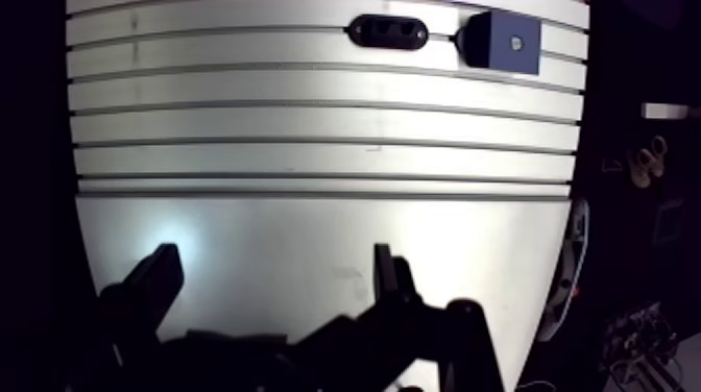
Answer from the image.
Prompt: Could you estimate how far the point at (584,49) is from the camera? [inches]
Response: 20.0 in

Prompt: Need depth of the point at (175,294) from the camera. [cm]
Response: 16.2 cm

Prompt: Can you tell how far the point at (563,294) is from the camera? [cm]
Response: 63.0 cm

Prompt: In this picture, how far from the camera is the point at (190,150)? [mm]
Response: 524 mm

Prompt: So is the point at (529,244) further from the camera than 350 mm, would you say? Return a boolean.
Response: True

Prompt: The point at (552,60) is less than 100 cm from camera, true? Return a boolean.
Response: True

